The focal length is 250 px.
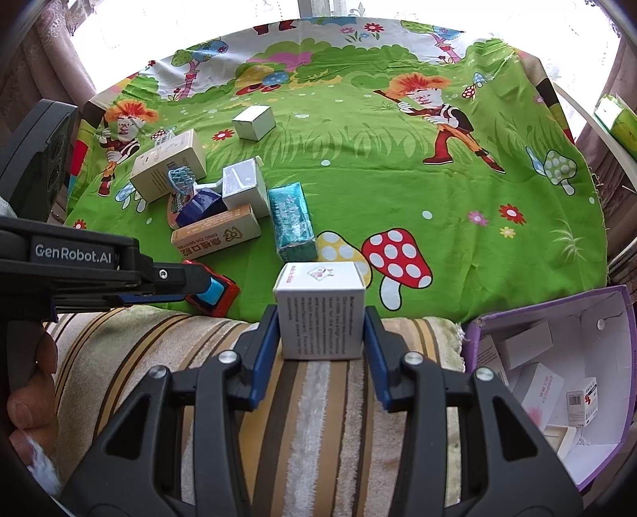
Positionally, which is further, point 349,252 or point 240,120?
point 240,120

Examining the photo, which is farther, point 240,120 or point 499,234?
point 240,120

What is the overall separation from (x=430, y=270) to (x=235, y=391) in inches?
6.69

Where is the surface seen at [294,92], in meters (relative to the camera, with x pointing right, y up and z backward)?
(-0.053, 0.290, -0.390)

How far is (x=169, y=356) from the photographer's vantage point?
10.8 centimetres

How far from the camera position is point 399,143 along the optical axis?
0.900 ft

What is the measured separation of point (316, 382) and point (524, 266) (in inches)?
8.17

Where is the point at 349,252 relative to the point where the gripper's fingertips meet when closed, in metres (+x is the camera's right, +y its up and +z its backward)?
(0.022, 0.032, -0.073)

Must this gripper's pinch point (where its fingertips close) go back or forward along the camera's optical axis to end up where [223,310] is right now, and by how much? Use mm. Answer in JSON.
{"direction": "forward", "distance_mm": 49}

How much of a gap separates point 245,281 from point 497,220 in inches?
9.78

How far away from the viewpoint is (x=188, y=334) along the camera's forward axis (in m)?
0.13

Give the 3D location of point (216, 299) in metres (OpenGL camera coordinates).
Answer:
(-0.080, -0.040, -0.171)

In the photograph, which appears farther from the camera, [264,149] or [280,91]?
[280,91]

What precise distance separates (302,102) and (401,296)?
34.8cm

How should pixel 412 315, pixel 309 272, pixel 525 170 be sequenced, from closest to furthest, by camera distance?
pixel 309 272
pixel 412 315
pixel 525 170

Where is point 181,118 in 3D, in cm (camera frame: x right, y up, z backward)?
(-29.8, 27.3, -40.3)

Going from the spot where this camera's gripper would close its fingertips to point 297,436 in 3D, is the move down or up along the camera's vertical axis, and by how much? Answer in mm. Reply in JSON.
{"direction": "down", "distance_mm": 41}

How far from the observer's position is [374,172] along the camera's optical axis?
24.9cm

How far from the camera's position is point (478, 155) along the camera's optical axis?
256 millimetres

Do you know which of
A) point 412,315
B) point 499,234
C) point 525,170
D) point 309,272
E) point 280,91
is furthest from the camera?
point 280,91

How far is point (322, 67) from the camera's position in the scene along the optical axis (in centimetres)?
40.3

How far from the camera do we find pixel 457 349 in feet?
0.46

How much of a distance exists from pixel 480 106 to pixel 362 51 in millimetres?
279

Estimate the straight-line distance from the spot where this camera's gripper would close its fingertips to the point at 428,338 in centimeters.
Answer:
6.7

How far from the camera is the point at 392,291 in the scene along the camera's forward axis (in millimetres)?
181

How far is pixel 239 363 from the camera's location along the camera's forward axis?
74mm

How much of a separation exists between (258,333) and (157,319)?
107mm
